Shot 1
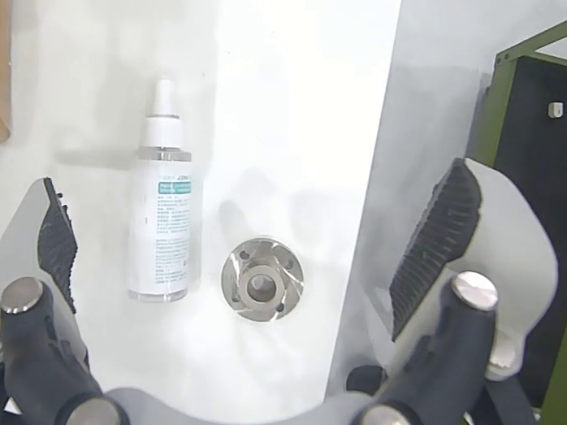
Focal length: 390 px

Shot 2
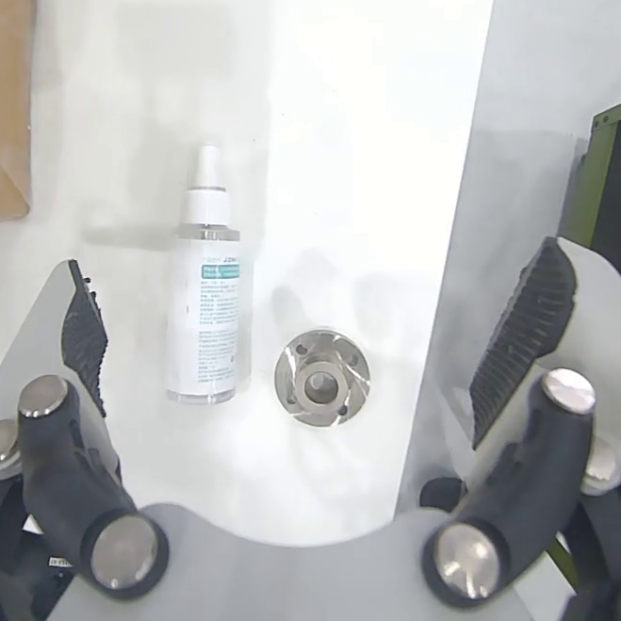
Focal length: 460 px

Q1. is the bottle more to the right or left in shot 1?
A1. left

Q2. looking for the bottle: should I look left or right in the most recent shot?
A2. left

